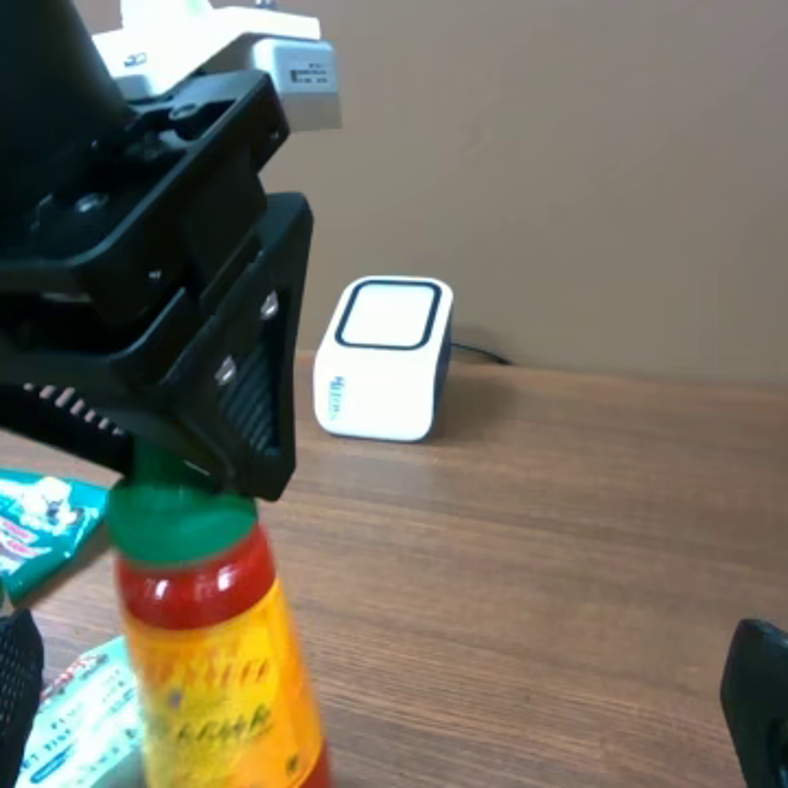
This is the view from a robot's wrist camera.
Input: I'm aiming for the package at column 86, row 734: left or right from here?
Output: From what I can see, left.
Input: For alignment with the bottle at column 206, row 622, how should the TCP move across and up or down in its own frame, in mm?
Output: Shift 47 millimeters left and 63 millimeters down.
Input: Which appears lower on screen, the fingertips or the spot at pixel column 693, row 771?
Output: The spot at pixel column 693, row 771 is lower in the image.
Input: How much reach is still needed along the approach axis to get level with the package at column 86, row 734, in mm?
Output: 112 millimeters from the fingertips.
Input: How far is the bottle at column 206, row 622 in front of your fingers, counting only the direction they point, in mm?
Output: I'd say 73 millimeters.
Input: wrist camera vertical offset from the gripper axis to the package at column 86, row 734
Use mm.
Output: Nudge it 152 millimeters down.
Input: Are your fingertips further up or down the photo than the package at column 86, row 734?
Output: In the photo, the fingertips appear further up.
